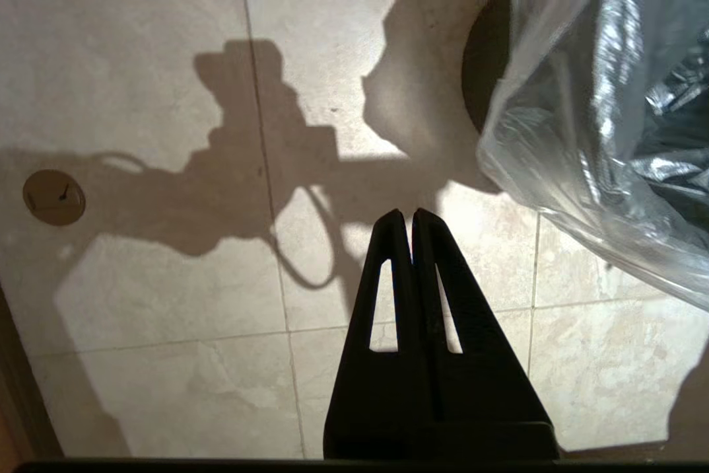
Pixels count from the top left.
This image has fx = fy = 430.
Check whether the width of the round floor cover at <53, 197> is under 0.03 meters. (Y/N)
N

